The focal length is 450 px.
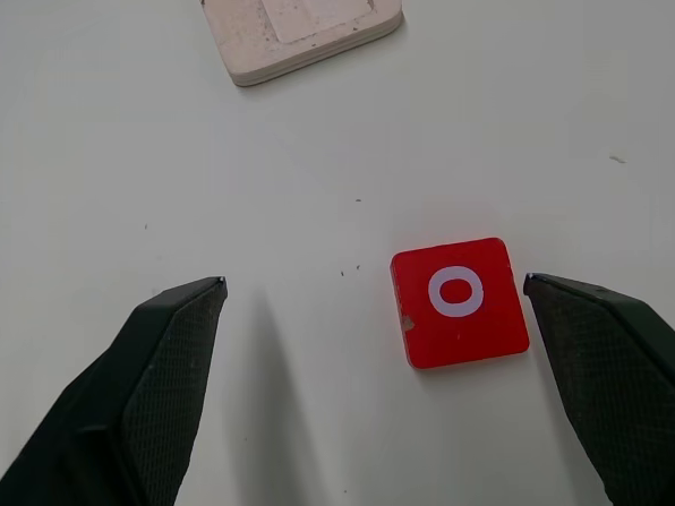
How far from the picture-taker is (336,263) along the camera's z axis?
143 mm

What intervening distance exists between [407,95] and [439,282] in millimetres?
73

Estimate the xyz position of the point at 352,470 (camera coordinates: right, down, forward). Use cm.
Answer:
(0.4, 6.3, 12.9)

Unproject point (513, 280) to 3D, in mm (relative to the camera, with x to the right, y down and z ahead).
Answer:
(50, 8, 127)

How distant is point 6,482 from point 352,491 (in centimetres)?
9.6

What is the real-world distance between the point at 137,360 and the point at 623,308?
0.254 ft

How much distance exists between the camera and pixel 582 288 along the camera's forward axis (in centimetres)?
8.7

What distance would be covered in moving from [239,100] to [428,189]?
7.6 centimetres

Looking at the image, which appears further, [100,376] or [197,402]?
[197,402]

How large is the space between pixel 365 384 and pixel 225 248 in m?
0.062

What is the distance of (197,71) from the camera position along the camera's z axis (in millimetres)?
164

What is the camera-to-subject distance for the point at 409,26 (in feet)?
0.543

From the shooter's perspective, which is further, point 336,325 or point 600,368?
point 336,325

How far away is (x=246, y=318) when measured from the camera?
0.141m

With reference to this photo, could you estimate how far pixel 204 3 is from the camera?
16.6 centimetres

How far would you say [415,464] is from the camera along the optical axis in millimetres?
127

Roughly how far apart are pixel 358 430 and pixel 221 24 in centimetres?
15.0

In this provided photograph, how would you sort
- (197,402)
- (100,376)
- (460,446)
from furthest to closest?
(460,446) > (197,402) > (100,376)

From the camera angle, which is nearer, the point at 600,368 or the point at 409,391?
the point at 600,368

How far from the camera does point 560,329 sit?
0.090 meters

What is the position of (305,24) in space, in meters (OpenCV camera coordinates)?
(-0.012, -0.084, 0.163)

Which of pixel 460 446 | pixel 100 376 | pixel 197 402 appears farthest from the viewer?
pixel 460 446

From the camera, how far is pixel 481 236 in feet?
0.457
